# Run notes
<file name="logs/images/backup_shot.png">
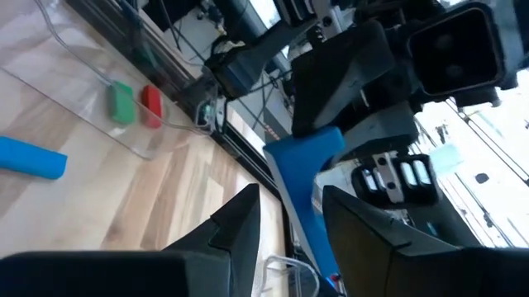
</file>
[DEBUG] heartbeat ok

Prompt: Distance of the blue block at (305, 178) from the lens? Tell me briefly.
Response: Looks like 0.13 meters.

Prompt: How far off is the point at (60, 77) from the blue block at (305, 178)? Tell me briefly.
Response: It comes to 0.36 meters.

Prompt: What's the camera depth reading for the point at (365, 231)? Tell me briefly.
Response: Maybe 0.07 meters.

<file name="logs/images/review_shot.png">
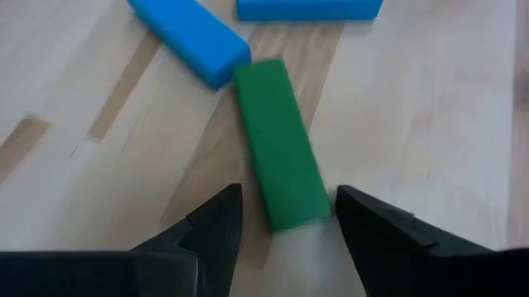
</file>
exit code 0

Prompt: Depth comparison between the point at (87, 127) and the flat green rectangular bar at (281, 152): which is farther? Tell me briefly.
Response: the point at (87, 127)

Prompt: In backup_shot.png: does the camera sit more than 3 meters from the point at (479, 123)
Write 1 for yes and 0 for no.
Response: 1

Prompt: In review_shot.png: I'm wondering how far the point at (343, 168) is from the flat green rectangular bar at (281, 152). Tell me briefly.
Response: Looks like 0.03 meters.

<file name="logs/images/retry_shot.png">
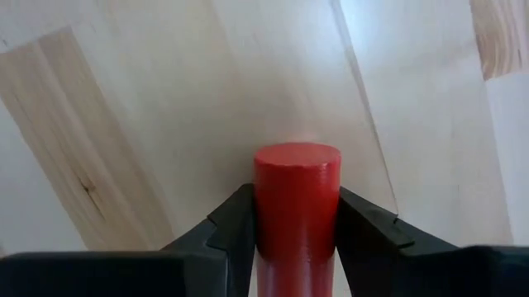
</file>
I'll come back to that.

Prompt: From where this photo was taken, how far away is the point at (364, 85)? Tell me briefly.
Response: That's 0.10 meters.

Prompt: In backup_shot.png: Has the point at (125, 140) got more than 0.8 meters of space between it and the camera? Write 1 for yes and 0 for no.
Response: 0

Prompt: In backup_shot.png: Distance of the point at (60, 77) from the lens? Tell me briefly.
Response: Somewhere near 0.33 meters.

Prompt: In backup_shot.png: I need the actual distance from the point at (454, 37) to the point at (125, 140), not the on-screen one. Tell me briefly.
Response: Somewhere around 0.38 meters.

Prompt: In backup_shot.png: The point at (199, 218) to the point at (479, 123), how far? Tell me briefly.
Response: It's about 4.69 meters.

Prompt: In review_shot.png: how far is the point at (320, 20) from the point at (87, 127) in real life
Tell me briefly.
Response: Roughly 0.13 meters.

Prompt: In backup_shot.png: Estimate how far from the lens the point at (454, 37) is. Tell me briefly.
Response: The point at (454, 37) sits about 0.16 meters away.

